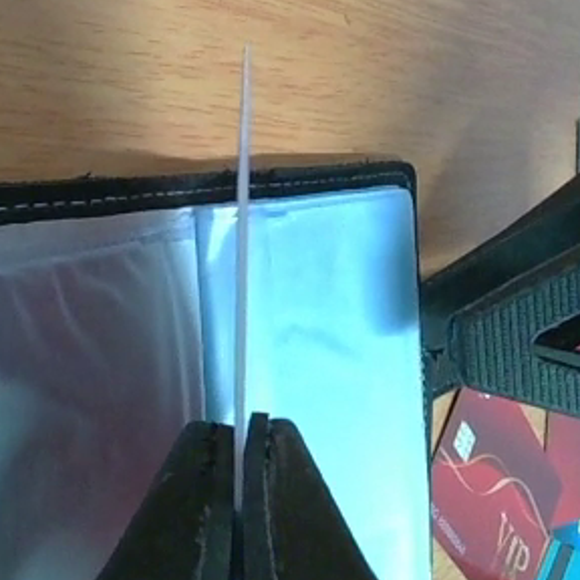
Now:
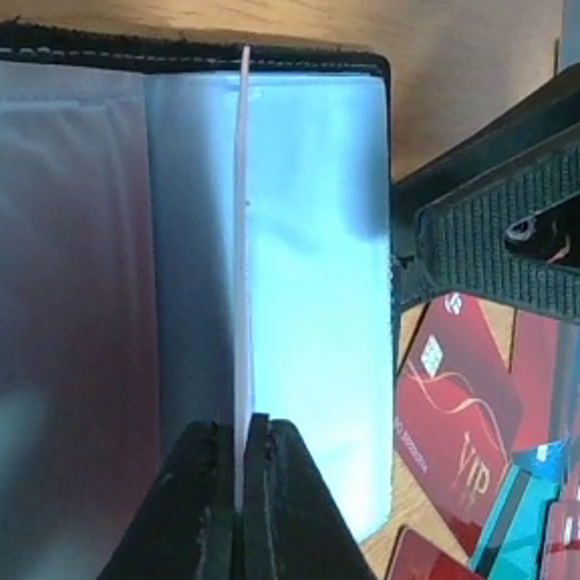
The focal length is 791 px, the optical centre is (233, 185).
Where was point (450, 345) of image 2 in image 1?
[482, 428]
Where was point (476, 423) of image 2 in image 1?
[513, 502]
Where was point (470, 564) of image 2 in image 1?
out of view
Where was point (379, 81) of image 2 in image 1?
[405, 191]
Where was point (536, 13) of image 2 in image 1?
[555, 98]
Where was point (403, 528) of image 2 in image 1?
out of view
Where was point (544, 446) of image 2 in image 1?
out of view
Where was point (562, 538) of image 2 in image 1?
out of view
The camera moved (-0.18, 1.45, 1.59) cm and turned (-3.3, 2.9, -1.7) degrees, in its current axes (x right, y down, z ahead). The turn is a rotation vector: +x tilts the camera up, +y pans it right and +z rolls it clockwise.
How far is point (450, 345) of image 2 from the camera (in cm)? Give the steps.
Same point in image 1: (482, 428)
Lens distortion: small
Corrected for the turn = (482, 428) rotated by (3.3, -2.9, 1.7) degrees = (429, 382)
Parallax in y = 382 - 345 = 37 px
Pixels from centre = 382 - 185 = 197 px
Depth = (focal length * move down - pixels from centre * move ahead) / parallax = (791 * 1.45 - 197 * 1.59) / 37 = (1146.95 - 313.23) / 37 = 833.72 / 37 = 22.5 cm
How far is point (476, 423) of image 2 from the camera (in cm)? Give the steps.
Same point in image 1: (513, 502)
Lens distortion: small
Corrected for the turn = (513, 502) rotated by (3.3, -2.9, 1.7) degrees = (455, 453)
Parallax in y = 453 - 423 = 30 px
Pixels from centre = 453 - 185 = 268 px
Depth = (focal length * move down - pixels from centre * move ahead) / parallax = (791 * 1.45 - 268 * 1.59) / 30 = (1146.95 - 426.12) / 30 = 720.83 / 30 = 24.0 cm
